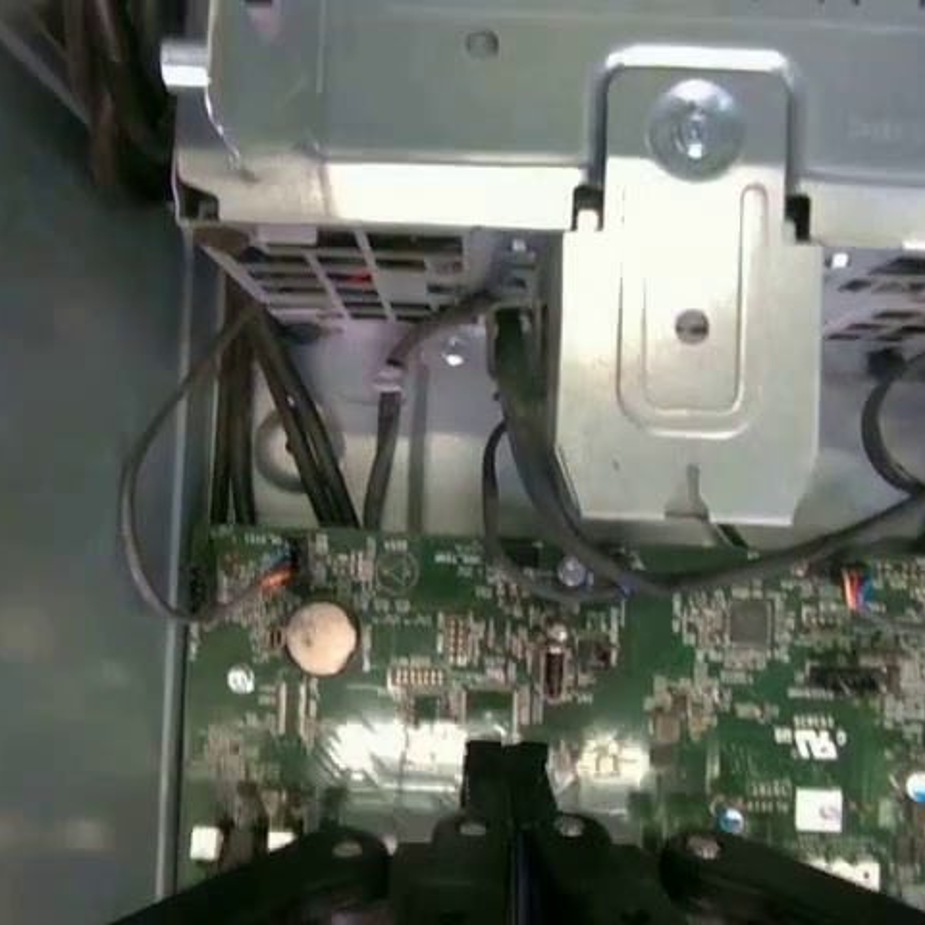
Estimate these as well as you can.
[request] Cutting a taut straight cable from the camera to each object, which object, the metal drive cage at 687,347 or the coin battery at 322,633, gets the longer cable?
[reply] The coin battery.
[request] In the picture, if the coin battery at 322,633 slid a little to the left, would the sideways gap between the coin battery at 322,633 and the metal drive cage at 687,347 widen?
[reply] Yes.
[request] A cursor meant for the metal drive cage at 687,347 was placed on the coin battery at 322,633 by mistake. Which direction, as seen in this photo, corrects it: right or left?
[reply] Right.
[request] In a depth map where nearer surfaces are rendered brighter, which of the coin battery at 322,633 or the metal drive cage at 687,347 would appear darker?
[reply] The coin battery.
